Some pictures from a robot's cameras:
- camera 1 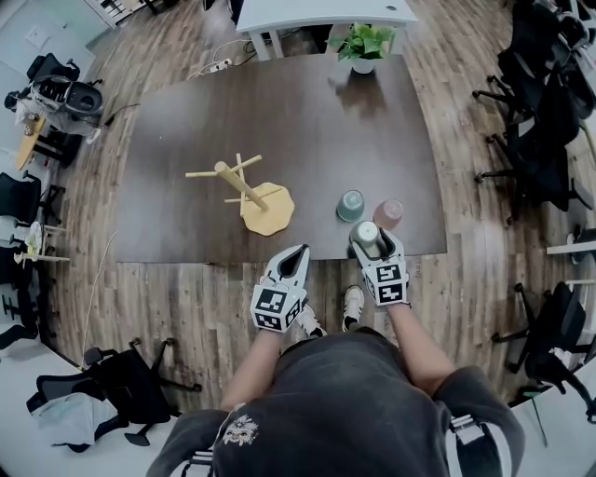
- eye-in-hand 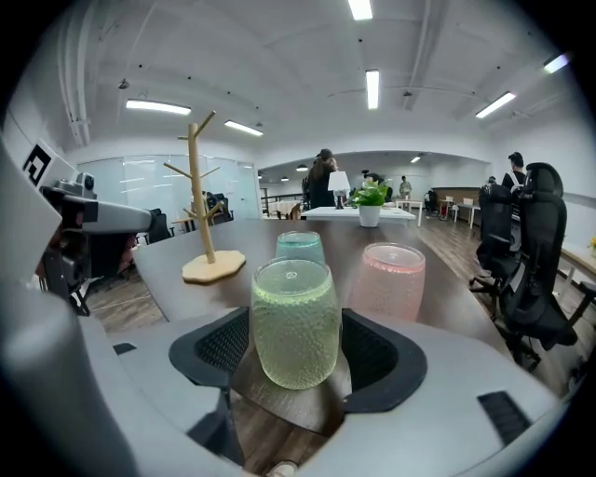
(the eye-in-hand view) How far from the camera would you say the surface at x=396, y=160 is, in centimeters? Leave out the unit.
395.8
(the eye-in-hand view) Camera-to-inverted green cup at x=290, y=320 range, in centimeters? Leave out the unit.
7.4
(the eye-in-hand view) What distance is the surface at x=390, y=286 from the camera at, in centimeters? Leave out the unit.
9.1
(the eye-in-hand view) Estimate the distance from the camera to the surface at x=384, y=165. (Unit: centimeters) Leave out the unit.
422.3
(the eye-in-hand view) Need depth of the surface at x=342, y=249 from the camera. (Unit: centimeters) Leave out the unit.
38.7
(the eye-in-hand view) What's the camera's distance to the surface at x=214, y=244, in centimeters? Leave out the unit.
51.9
